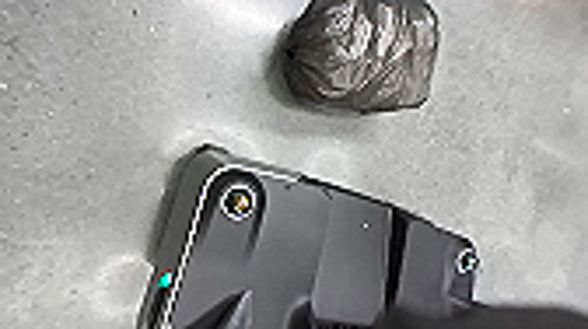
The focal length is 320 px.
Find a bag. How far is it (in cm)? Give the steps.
Location: (358, 57)
Edge pixels: (288, 56), (435, 56)
Size in pixels = 435 - 288 = 147 px
Physical size ~ 32.3 cm
Distance from the camera = focal length * physical size / size in pixels = 320 * 32.3 / 147 = 70.3 cm
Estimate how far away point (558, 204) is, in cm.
138.6
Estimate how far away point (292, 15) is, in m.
0.828
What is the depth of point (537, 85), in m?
1.271
